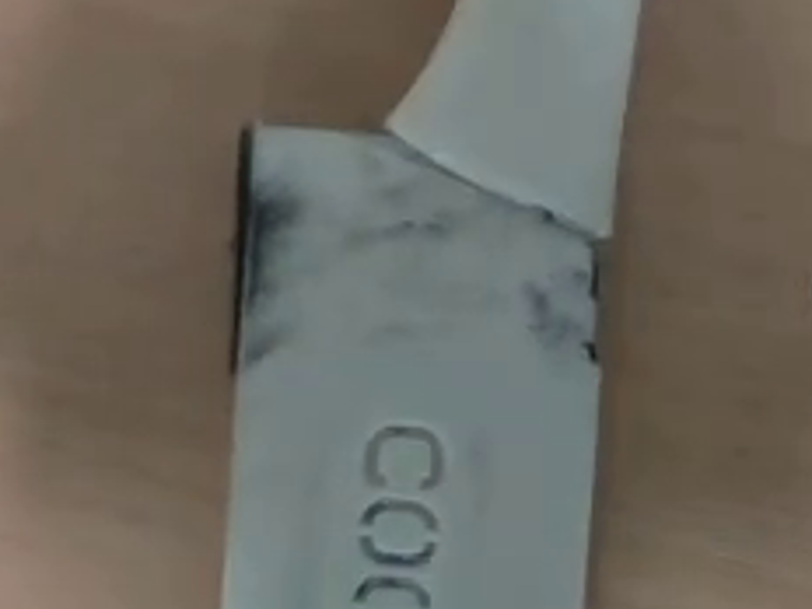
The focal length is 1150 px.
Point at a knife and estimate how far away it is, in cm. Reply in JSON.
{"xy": [425, 225], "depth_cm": 15.0}
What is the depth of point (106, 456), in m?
0.16
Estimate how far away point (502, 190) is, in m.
0.15
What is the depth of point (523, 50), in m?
0.15
